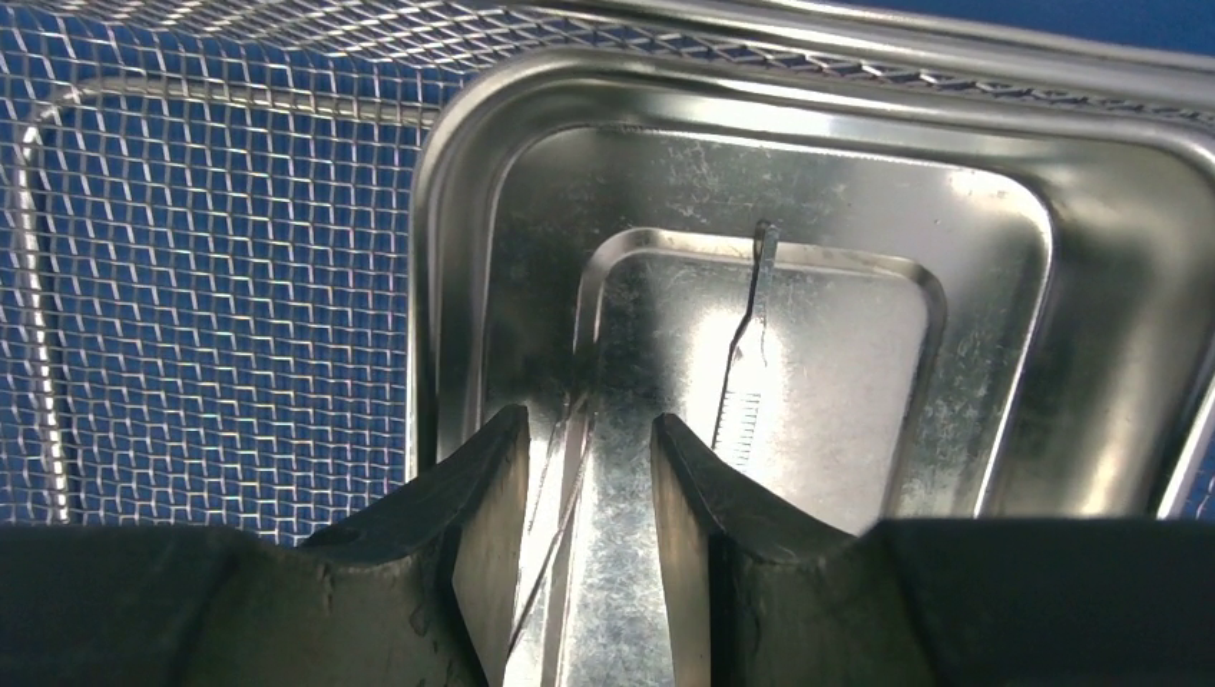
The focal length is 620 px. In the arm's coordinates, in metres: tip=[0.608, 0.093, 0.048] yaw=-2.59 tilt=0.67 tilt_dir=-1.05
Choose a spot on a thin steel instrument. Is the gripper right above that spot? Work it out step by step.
Thin steel instrument: at (578, 488)
Where the gripper would land: (587, 407)
Gap right in the image ~ -0.002 m
Gap up in the image ~ -0.023 m
Image right, in the arm's axes = (cos(yaw), sin(yaw)) = (cos(-2.59), sin(-2.59)) = (-0.852, -0.524)
Image up, in the arm's axes = (-sin(yaw), cos(yaw)) = (0.524, -0.852)
Move = gap right * image right + gap up * image up = -0.002 * (-0.852, -0.524) + (-0.023) * (0.524, -0.852) = (-0.010, 0.021) m
Target = tip + move = (0.608, 0.093) + (-0.010, 0.021) = (0.598, 0.114) m
Distance to move = sqrt((-0.010)**2 + 0.021**2) = 0.023 m
Lined up (within 0.02 m)? 0.023 >= 0.02, so no
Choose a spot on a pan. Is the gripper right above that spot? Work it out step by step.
Pan: at (1003, 317)
Where the gripper would land: (587, 407)
Gap right in the image ~ 0.110 m
Gap up in the image ~ 0.024 m
Image right, in the arm's axes = (cos(yaw), sin(yaw)) = (cos(-2.59), sin(-2.59)) = (-0.852, -0.524)
Image up, in the arm's axes = (-sin(yaw), cos(yaw)) = (0.524, -0.852)
Move = gap right * image right + gap up * image up = 0.110 * (-0.852, -0.524) + 0.024 * (0.524, -0.852) = (-0.081, -0.078) m
Target = tip + move = (0.608, 0.093) + (-0.081, -0.078) = (0.527, 0.015) m
Distance to move = sqrt((-0.081)**2 + (-0.078)**2) = 0.112 m
Lined up (within 0.02 m)? 0.112 >= 0.02, so no
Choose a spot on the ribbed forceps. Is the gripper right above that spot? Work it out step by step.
Ribbed forceps: at (750, 359)
Where the gripper would land: (587, 407)
Gap right in the image ~ 0.043 m
Gap up in the image ~ 0.013 m
Image right, in the arm's axes = (cos(yaw), sin(yaw)) = (cos(-2.59), sin(-2.59)) = (-0.852, -0.524)
Image up, in the arm's axes = (-sin(yaw), cos(yaw)) = (0.524, -0.852)
Move = gap right * image right + gap up * image up = 0.043 * (-0.852, -0.524) + 0.013 * (0.524, -0.852) = (-0.030, -0.034) m
Target = tip + move = (0.608, 0.093) + (-0.030, -0.034) = (0.578, 0.059) m
Distance to move = sqrt((-0.030)**2 + (-0.034)**2) = 0.045 m
Lined up (within 0.02 m)? 0.045 >= 0.02, so no
